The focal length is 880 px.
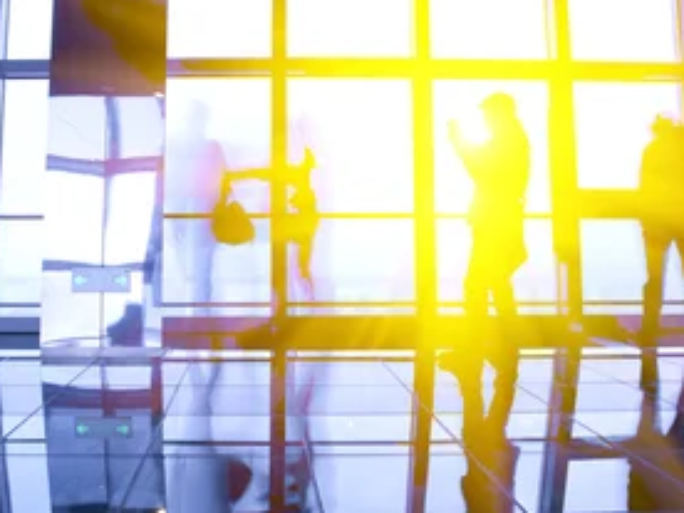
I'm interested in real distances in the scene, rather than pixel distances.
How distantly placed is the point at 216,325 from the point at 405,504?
623 cm

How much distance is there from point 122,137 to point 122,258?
3.14 ft

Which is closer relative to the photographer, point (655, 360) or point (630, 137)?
point (655, 360)

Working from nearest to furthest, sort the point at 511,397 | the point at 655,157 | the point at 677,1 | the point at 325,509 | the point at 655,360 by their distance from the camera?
the point at 325,509, the point at 511,397, the point at 655,360, the point at 655,157, the point at 677,1

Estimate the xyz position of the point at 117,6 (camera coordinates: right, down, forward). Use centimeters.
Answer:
(-180, -200, 697)

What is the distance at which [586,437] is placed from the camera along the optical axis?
3825 millimetres

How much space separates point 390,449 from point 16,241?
6.21 meters

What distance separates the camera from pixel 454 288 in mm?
8896

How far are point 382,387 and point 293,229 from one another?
3856 millimetres

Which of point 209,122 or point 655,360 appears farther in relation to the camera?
point 209,122

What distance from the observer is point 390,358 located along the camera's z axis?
6.63m

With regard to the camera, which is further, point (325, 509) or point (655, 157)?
point (655, 157)

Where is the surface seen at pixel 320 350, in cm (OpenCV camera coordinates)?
(-18, 78, 725)

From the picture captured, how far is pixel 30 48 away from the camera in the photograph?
8712 mm

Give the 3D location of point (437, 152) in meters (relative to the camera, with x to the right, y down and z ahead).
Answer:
(0.93, -1.02, 8.83)

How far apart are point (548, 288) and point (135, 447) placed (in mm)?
6360

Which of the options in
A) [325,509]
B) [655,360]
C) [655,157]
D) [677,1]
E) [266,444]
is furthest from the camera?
[677,1]

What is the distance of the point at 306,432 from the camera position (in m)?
3.90

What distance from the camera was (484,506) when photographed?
2.76 m

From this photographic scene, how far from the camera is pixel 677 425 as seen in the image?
4.13 meters

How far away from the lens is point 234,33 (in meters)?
8.80

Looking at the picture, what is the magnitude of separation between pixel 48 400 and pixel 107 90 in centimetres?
309

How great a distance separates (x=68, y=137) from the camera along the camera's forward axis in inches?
268
